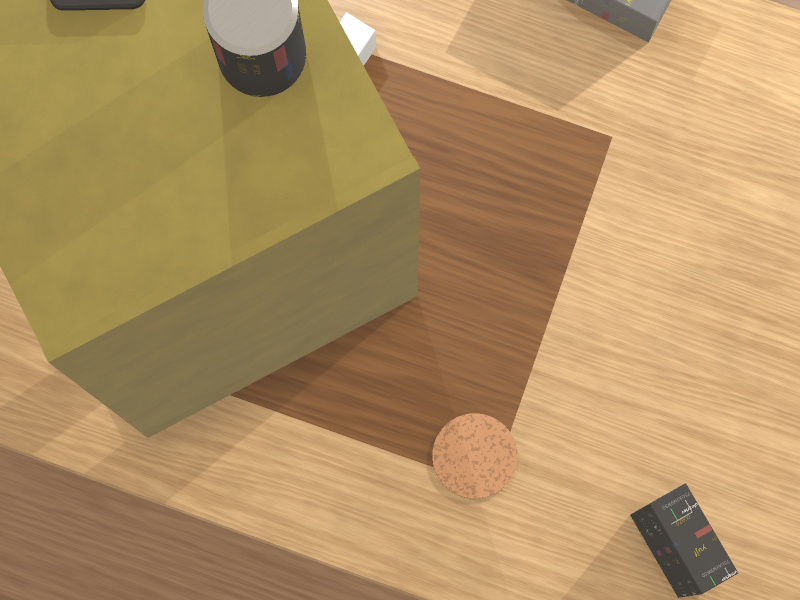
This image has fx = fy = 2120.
The box at 684,543 appears at a camera distance of 193 cm.
The can at 257,43 sits 145 cm from the camera.
The estimated depth of the coaster at 474,455 from the camera is 212 cm.
The camera's distance to the point at 594,5 comes out to 217 cm.
From where the picture was taken, the point at 353,21 is about 213 cm away.
The 3D distance between the coaster at 474,455 and the box at 684,543 comes to 27 cm.
For the point at 425,214 versus the point at 53,362, closer to the camera is the point at 53,362.
Seen from the camera, the point at 496,451 lies at a depth of 212 cm.
